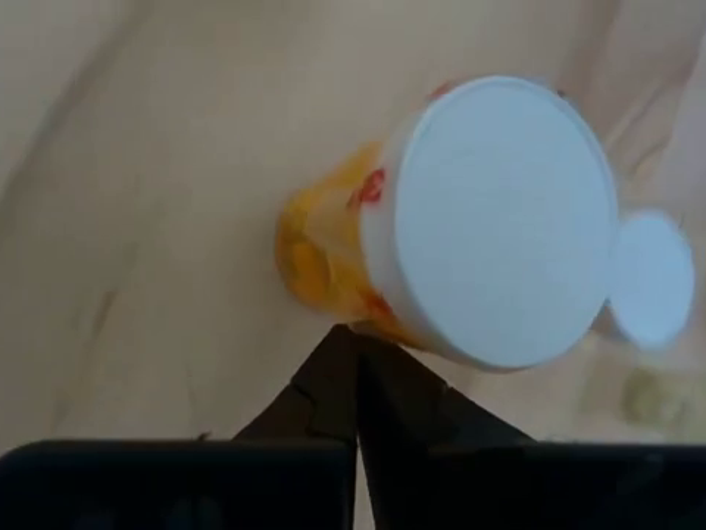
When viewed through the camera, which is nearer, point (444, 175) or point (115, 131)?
point (444, 175)

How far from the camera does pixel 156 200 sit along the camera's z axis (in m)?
0.117

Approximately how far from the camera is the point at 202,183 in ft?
0.401

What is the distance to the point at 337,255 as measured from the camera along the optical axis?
3.59 inches

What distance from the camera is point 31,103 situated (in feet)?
0.343

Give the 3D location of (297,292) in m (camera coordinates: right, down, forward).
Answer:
(-0.015, 0.007, 0.129)

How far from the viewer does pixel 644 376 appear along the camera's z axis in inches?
7.90

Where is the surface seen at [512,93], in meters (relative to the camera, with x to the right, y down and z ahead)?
(0.024, -0.026, 0.074)

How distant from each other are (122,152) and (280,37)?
0.178 feet

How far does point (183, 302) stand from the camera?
0.394 ft

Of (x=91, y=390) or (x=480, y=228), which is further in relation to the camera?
(x=91, y=390)

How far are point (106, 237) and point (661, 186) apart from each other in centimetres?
21.0

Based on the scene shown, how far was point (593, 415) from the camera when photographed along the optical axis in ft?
0.616

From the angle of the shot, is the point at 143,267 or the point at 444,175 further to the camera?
the point at 143,267

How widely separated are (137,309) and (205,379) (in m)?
0.025

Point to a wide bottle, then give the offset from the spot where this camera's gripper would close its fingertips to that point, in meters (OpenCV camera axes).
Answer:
(458, 228), offset (0.014, -0.025, -0.040)

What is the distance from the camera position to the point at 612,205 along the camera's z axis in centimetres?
8.2

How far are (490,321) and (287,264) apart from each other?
6.6 centimetres
